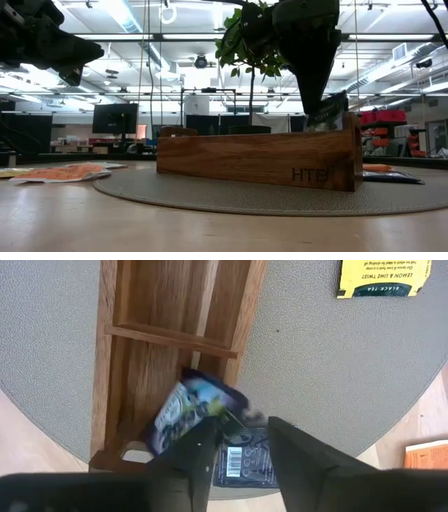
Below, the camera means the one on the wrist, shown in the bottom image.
1. Can you estimate how far the surface at (x=228, y=362) is from the surface at (x=30, y=424) in cm?
16.9 centimeters
2. How far from the camera would you say the surface at (x=30, y=424) is in cm?
17.8 centimeters
3. What is the distance between the camera and the wooden tray at (x=140, y=337) in cm?
11.7 centimeters
4. What is the direct line distance between the surface at (x=220, y=481) and the dark blue sachet at (x=189, y=411) in cm?
11.2 centimeters
5. Find out if the dark blue sachet at (x=189, y=411) is farther than 20 centimeters from the camera
Write 1 for yes and 0 for no.
0
